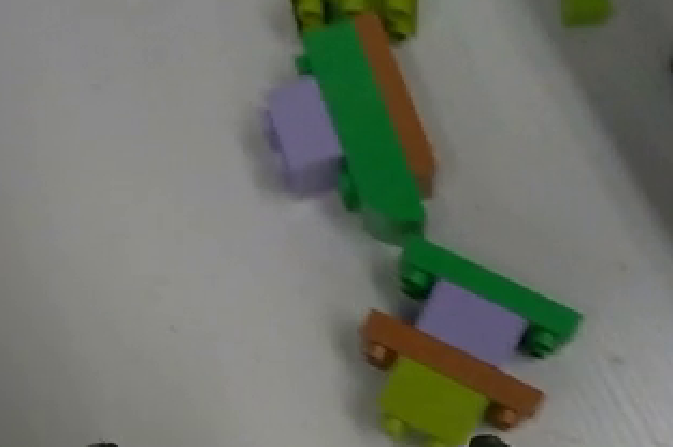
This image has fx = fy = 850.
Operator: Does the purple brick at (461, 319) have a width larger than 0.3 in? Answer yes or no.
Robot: yes
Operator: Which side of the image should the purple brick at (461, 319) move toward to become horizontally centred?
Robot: left
